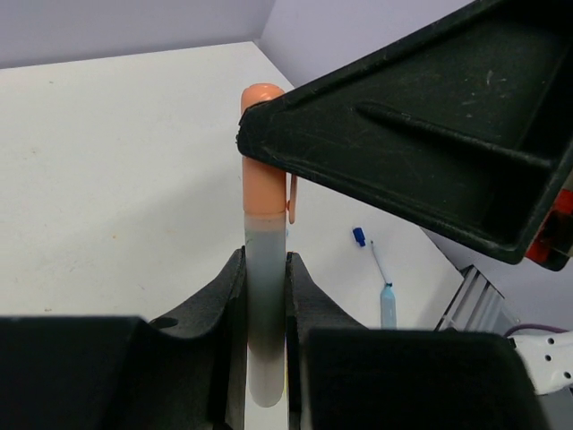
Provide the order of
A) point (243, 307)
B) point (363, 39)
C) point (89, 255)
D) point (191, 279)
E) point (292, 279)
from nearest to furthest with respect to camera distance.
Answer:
point (243, 307) < point (292, 279) < point (89, 255) < point (191, 279) < point (363, 39)

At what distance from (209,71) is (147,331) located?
72.0cm

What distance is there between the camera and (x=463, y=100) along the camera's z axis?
0.295 feet

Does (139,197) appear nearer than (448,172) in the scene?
No

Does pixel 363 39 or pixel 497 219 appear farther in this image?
pixel 363 39

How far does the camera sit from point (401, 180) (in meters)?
0.10

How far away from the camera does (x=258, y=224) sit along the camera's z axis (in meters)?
0.11

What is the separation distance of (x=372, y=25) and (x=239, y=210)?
0.44 meters

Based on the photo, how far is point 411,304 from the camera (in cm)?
60.4

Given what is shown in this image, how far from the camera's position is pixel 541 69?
8.5 centimetres

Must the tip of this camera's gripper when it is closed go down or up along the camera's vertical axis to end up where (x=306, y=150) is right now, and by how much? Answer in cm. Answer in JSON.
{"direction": "up", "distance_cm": 3.7}

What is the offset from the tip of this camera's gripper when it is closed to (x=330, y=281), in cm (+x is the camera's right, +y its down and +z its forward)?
(7.7, 8.3, 40.1)

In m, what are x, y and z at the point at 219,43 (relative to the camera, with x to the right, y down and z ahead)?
(-0.140, -0.371, 0.744)

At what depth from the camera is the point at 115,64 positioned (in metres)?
0.58

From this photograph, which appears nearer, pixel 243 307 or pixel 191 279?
pixel 243 307

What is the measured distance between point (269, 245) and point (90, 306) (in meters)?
0.35

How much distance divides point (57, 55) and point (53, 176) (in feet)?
0.70

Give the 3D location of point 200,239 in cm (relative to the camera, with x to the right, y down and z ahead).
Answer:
(-11.7, 3.1, 48.5)

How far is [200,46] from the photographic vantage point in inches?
27.92

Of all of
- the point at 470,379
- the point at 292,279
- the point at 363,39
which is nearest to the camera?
the point at 470,379

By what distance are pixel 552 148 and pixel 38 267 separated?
17.82 inches

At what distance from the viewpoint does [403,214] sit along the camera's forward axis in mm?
94

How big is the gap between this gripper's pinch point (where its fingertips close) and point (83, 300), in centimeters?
32.7

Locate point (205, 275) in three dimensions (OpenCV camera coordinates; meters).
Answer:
(-0.105, 0.077, 0.462)

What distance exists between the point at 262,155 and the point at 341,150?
0.02 metres

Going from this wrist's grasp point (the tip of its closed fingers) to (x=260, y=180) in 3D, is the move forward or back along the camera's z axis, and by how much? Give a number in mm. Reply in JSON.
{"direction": "back", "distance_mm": 40}

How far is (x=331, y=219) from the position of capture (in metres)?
0.62
